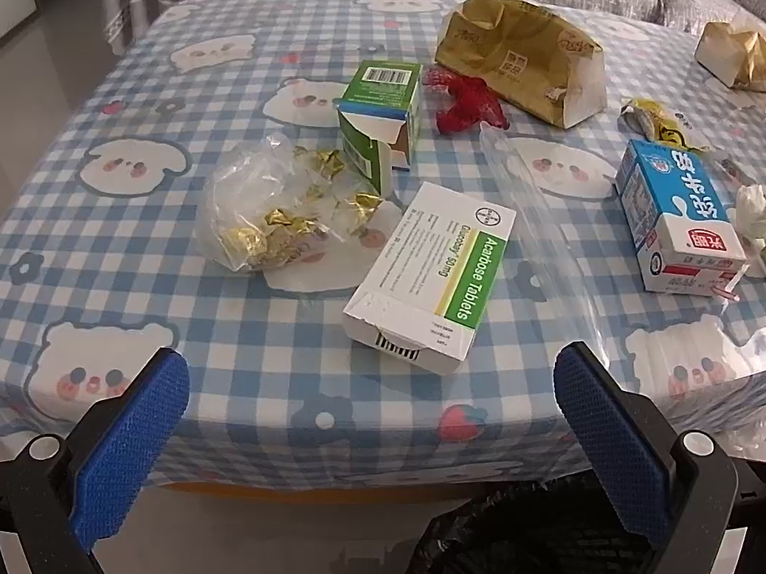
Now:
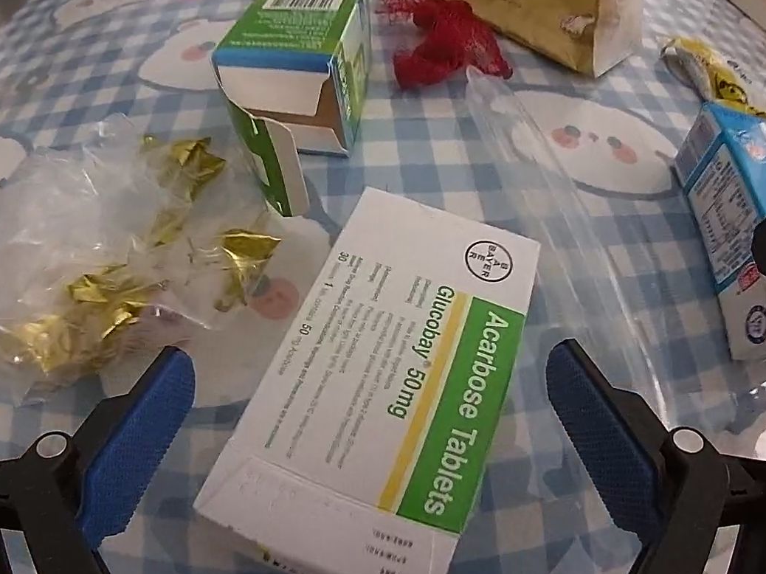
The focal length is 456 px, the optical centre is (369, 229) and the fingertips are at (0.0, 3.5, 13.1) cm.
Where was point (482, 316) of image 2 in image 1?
[484, 239]
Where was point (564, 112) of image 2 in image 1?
[542, 151]
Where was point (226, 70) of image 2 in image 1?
[346, 114]
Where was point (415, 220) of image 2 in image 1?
[450, 197]
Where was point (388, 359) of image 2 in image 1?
[438, 253]
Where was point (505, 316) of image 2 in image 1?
[496, 240]
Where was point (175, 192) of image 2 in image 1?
[322, 175]
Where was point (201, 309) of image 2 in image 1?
[339, 232]
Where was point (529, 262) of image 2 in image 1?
[509, 219]
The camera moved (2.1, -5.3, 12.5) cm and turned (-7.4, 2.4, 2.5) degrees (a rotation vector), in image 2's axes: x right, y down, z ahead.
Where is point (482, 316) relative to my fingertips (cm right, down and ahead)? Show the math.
In image 1: (484, 239)
Lens distortion: small
With the camera's turn undone = (484, 239) rotated by (7.4, -2.4, -2.5) degrees = (464, 176)
Disparity in y = 176 - 316 = -140 px
Pixels from centre = 176 - 229 = -53 px
Depth = (focal length × move down - pixels from centre × move ahead) / disparity = (456 × (-5.3) - (-53) × 12.5) / (-140) = (-2416.8 - (-662.5)) / (-140) = -1754.3 / (-140) = 12.5 cm
Right of the camera = (x - centre x) × depth / focal length = (482 - 369) × 12.5 / 456 = 3.1 cm
Down from the camera = (y - centre y) × depth / focal length = (316 - 229) × 12.5 / 456 = 2.4 cm
Offset = (right, down, depth) - fingertips = (3.1, 2.4, 12.5) - (0.0, 3.5, 13.1) = (3.1, -1.1, -0.6) cm
Between the fingers? maybe
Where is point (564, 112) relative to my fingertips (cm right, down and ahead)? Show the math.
In image 1: (542, 151)
Lens distortion: large, but it mostly cancels out here
With the camera's turn undone = (542, 151) rotated by (7.4, -2.4, -2.5) degrees = (521, 83)
Disparity in x = 521 - 564 = -43 px
Pixels from centre = 521 - 369 = 152 px
Depth = (focal length × move right - pixels from centre × move ahead) / disparity = (456 × 2.1 - 152 × 12.5) / (-43) = (957.6 - 1900) / (-43) = -942.4 / (-43) = 21.9 cm
Right of the camera ≈ 10.3 cm
Down from the camera ≈ -6.2 cm
Offset = (right, down, depth) - fingertips = (10.3, -6.2, 21.9) - (0.0, 3.5, 13.1) = (10.3, -9.7, 8.8) cm
Between the fingers? no
